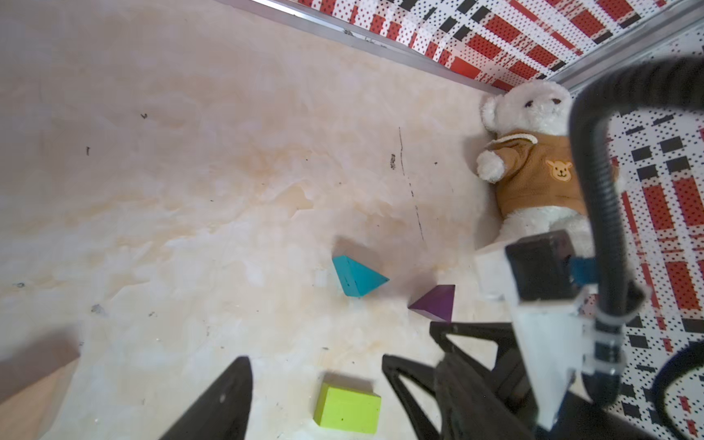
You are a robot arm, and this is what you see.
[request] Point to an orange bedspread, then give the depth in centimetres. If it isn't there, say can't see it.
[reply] can't see it
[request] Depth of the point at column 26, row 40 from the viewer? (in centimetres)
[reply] 19.8 cm.
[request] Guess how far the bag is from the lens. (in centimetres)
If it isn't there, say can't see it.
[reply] can't see it
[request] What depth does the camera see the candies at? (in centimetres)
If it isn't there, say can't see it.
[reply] can't see it
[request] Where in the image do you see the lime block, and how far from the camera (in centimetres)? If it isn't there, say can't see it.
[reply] column 347, row 404, 25.4 cm
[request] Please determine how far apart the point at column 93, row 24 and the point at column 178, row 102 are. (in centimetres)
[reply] 8.3 cm.
